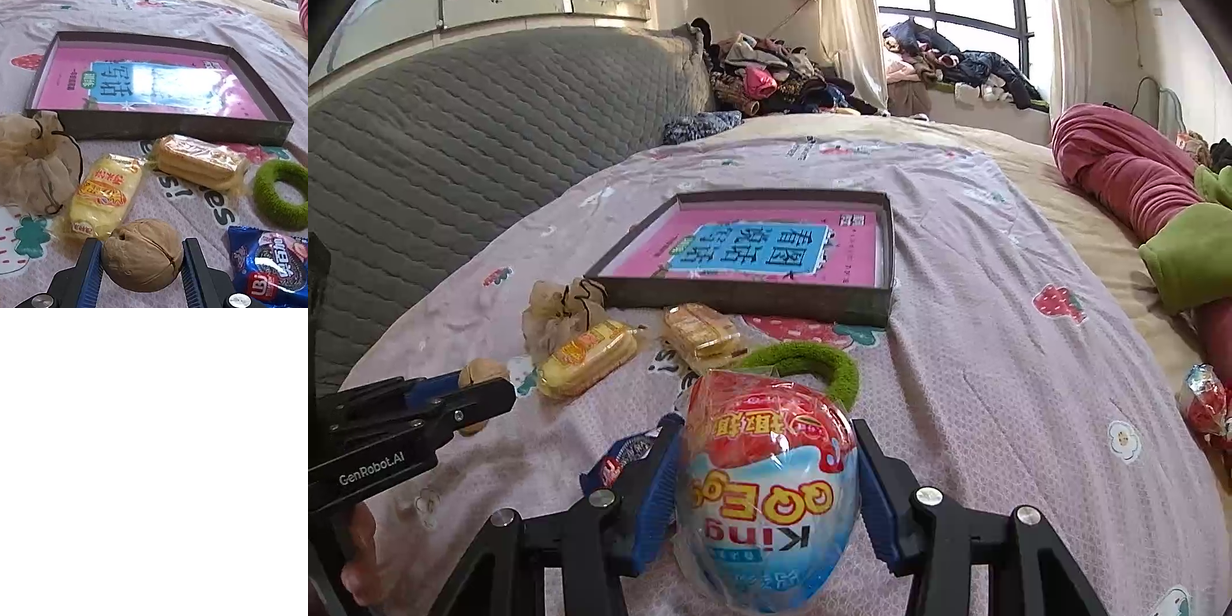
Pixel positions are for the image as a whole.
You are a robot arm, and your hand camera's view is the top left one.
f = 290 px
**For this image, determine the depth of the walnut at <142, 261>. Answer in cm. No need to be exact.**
Depth: 10 cm.

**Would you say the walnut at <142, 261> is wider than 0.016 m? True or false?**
true

